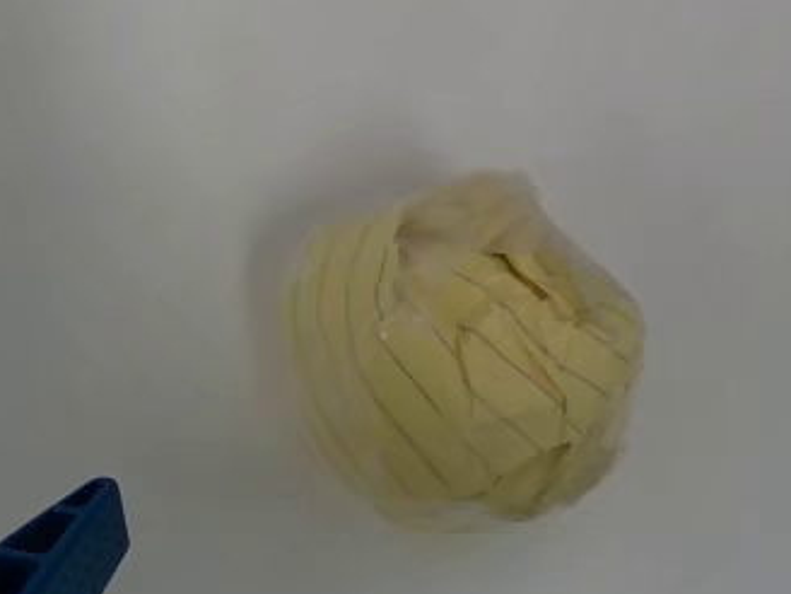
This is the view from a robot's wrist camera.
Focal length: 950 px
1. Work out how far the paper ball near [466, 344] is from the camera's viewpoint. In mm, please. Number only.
152
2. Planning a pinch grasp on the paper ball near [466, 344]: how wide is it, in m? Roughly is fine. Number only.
0.06
